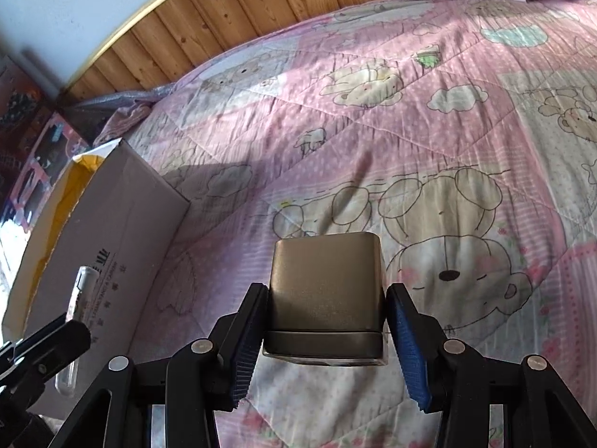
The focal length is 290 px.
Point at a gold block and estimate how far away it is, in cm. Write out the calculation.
Position in the image: (325, 293)
Opposite edges: (270, 298), (384, 298)
Apparent size = 384 - 270 = 114 px
True size ≈ 4.5 cm
Distance = focal length * true size / apparent size = 290 * 4.5 / 114 = 11.4 cm
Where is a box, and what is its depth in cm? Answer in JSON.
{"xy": [129, 203], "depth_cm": 25.0}
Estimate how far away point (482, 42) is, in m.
0.31
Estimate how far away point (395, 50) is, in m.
0.35
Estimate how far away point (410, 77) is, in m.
0.31
